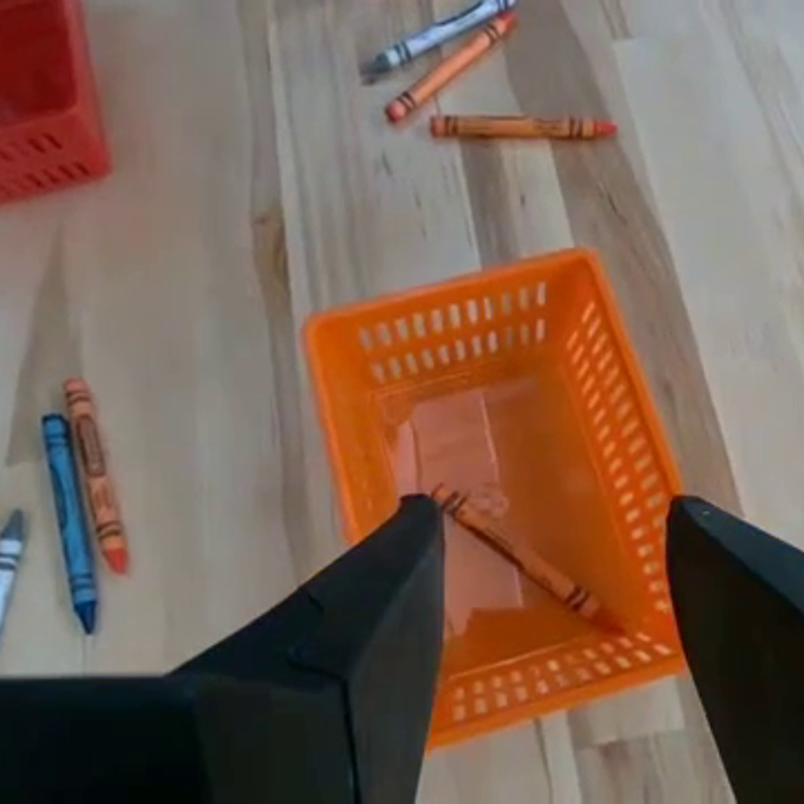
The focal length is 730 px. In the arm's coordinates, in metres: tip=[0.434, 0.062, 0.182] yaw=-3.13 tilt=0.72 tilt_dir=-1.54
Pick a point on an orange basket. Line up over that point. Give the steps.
Orange basket: at (351, 367)
Where the gripper would land: (536, 619)
Error right in the image ≈ -0.073 m
Error up in the image ≈ 0.093 m
Image right, in the arm's axes = (cos(yaw), sin(yaw)) = (cos(-3.13), sin(-3.13)) = (-1.000, -0.012)
Image up, in the arm's axes = (-sin(yaw), cos(yaw)) = (0.012, -1.000)
Move = error right × image right + error up × image up = -0.073 × (-1.000, -0.012) + 0.093 × (0.012, -1.000) = (0.074, -0.092) m
New position = tip + move = (0.434, 0.062) + (0.074, -0.092) = (0.508, -0.030) m
Distance to move = √(0.074² + (-0.092)²) = 0.118 m
Already lined up (within 0.02 m)? 0.118 ≥ 0.02, so no
